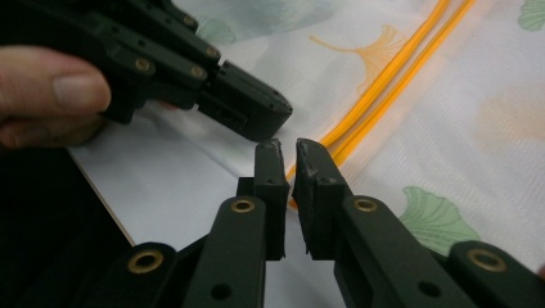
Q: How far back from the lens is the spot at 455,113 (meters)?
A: Approximately 0.133m
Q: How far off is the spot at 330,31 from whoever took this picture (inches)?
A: Approximately 7.0in
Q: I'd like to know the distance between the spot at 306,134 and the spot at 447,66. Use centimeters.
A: Approximately 8.5cm
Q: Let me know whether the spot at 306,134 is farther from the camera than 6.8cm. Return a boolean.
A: True
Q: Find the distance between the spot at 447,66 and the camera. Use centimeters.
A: Approximately 14.8cm
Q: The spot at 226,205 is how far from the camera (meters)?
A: Approximately 0.071m
